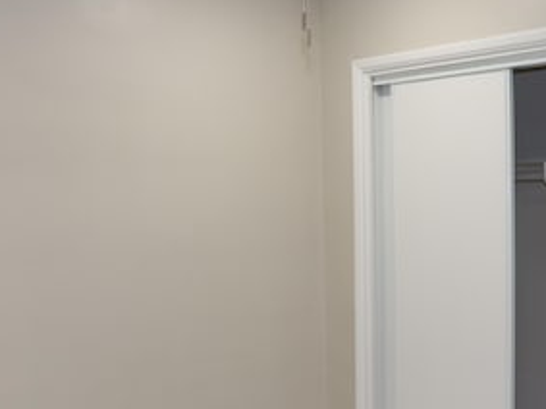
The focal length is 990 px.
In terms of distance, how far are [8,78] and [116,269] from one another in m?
0.83

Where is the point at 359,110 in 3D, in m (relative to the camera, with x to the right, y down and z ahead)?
(0.37, -0.39, 4.21)

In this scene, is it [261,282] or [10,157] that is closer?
[10,157]

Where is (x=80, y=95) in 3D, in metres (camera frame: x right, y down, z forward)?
(-0.73, -0.41, 3.76)

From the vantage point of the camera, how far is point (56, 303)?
3.69 m

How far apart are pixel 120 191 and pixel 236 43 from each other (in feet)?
2.73

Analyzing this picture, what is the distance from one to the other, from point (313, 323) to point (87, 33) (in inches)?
62.4

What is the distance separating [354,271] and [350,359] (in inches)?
15.3

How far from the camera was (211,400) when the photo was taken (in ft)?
13.3

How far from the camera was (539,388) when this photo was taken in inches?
180

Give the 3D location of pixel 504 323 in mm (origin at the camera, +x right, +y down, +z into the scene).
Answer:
(868, 446, 3730)

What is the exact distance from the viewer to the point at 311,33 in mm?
4408

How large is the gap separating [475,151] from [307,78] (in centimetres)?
91

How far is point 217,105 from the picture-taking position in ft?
13.5

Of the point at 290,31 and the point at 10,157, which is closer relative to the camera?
the point at 10,157

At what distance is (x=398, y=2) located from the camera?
4.05 meters

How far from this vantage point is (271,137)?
4281 mm

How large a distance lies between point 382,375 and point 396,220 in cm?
66

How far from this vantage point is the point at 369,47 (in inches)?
165

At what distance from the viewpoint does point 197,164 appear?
4056 mm
